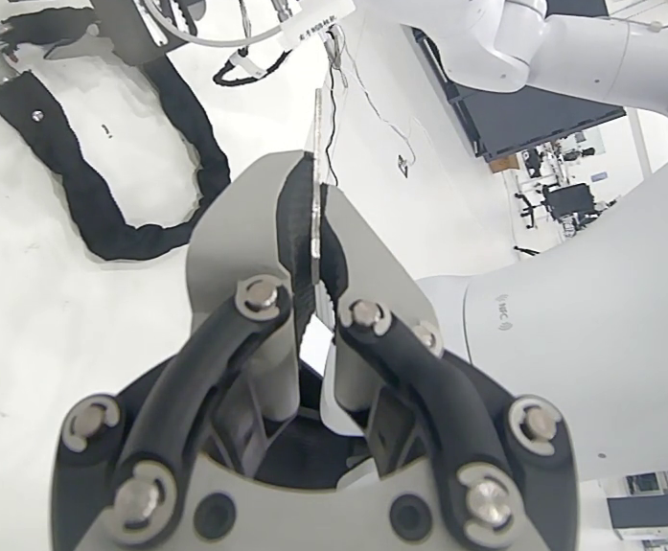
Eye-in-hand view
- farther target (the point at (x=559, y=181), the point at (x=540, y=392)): the point at (x=559, y=181)
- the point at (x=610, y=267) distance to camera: 40 cm
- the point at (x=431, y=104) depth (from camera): 395 cm
